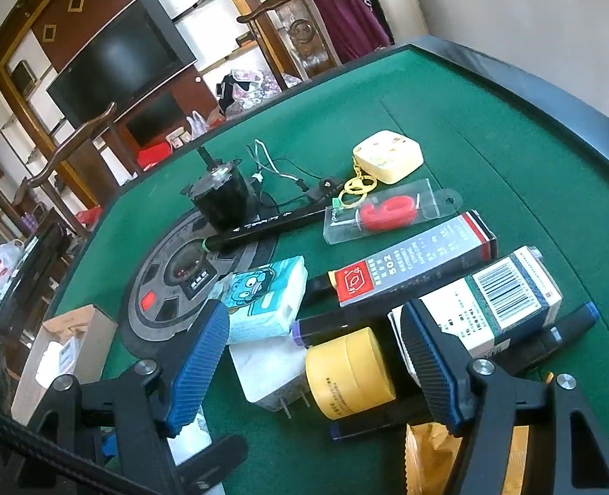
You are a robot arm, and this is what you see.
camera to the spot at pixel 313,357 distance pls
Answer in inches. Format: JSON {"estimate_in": 5.3}
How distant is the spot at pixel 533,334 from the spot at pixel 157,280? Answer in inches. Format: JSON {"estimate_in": 13.6}
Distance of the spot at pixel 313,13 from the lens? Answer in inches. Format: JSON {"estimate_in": 36.2}
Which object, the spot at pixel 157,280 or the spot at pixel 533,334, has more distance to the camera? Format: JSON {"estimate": "spot at pixel 157,280"}
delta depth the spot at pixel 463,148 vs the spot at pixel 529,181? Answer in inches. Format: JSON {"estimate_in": 2.2}
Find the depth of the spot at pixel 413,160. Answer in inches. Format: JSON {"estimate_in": 9.5}
